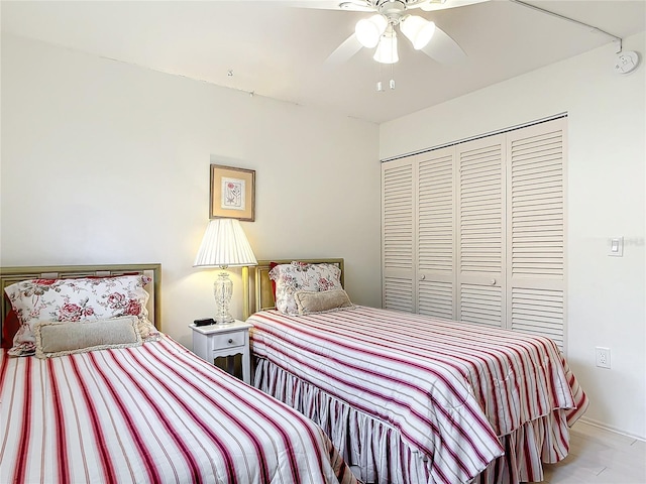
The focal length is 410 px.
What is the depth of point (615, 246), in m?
2.566
